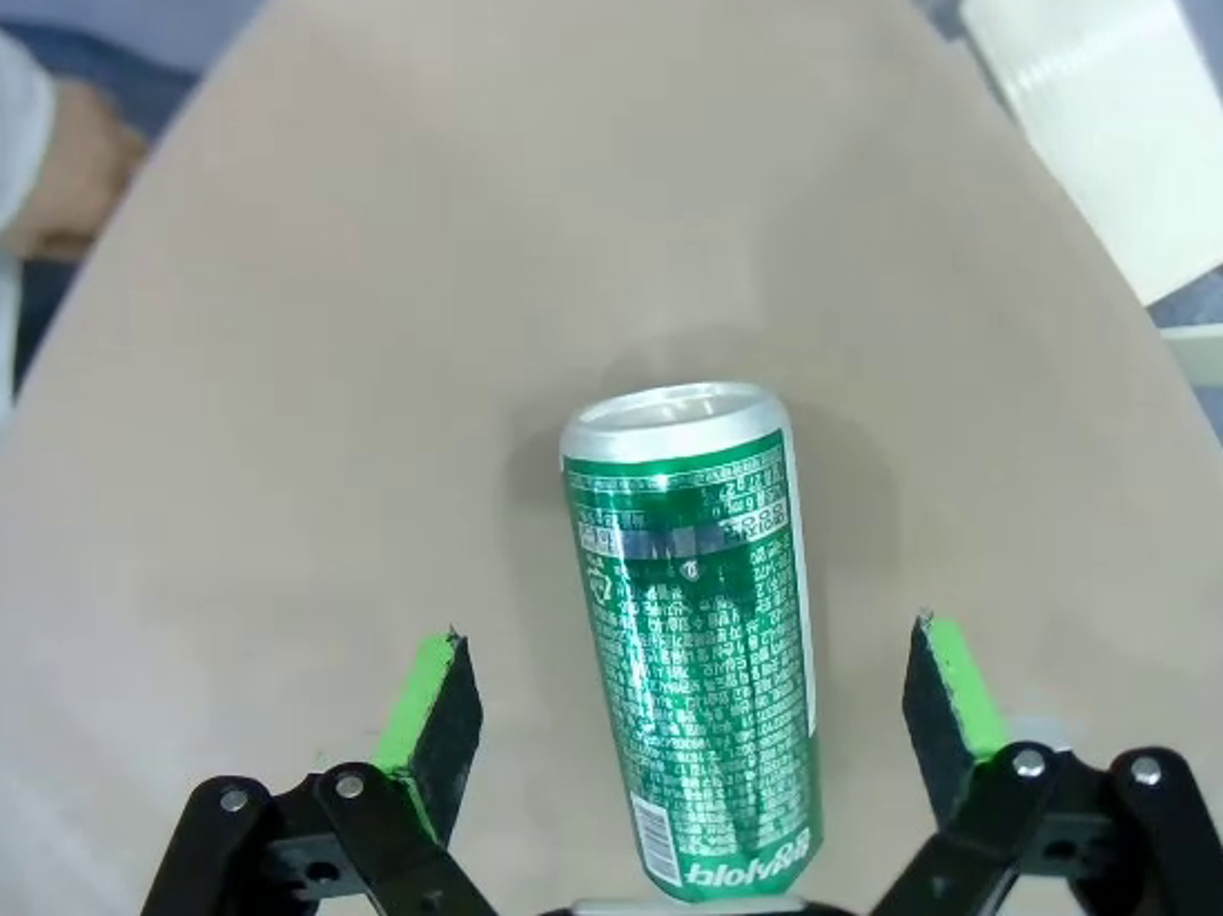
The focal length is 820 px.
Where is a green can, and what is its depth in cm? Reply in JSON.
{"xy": [696, 629], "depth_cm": 17.6}
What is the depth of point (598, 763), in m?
0.242
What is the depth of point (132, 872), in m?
0.296
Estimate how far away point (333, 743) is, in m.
0.253
